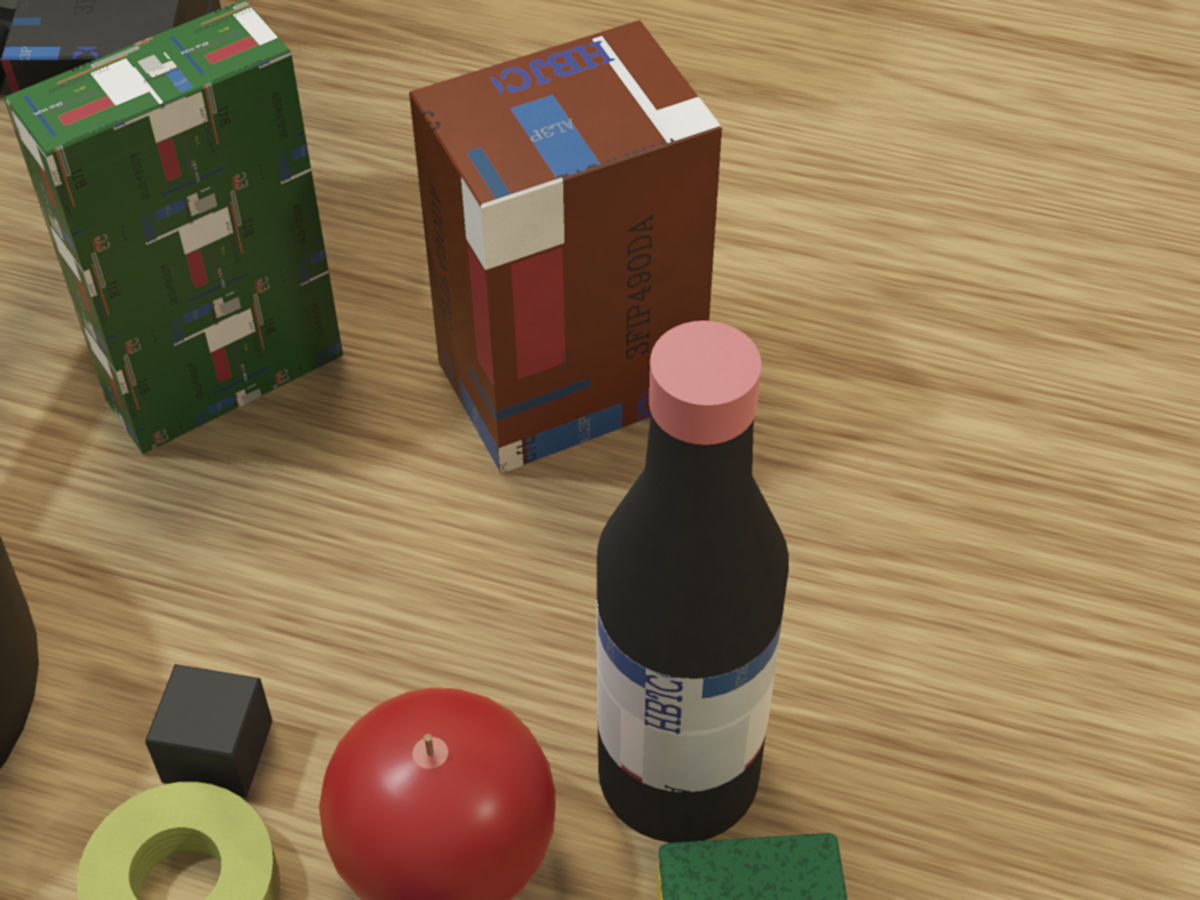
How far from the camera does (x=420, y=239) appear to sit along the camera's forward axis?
84.7cm

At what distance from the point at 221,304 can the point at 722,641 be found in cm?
28.7

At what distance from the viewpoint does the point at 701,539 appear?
53.2 cm

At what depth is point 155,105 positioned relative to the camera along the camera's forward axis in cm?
65.0

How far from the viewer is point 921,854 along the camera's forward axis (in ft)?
2.159

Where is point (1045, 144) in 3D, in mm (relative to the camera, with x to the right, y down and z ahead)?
(215, -148, 886)

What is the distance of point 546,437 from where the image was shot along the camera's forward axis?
75.8 centimetres

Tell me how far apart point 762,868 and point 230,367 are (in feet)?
1.021

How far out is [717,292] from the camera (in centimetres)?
82.7

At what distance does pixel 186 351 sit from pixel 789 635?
268 millimetres

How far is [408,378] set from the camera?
2.611 feet

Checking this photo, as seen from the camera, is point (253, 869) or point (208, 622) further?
point (208, 622)

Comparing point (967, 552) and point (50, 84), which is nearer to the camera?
point (50, 84)

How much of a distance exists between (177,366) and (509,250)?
0.544 ft

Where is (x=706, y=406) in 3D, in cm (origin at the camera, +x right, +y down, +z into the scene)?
(2.8, -1.2, 48.8)

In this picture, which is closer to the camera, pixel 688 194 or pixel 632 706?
pixel 632 706

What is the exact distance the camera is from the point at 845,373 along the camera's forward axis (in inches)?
31.38
